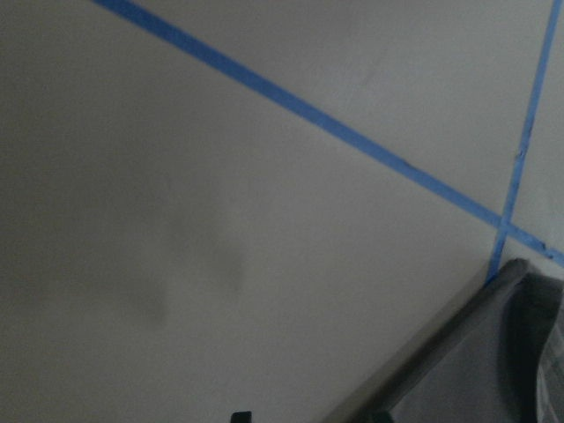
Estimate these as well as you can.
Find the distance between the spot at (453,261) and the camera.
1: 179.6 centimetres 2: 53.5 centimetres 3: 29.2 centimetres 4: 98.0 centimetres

3: 29.2 centimetres

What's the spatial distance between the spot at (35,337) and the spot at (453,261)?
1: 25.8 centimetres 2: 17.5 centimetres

1: 25.8 centimetres

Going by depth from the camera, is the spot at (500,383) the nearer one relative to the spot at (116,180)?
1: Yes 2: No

2: No

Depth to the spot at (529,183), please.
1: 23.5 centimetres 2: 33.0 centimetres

2: 33.0 centimetres

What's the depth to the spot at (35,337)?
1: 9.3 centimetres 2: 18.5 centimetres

2: 18.5 centimetres

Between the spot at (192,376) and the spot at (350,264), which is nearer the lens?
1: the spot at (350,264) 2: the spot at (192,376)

2: the spot at (192,376)

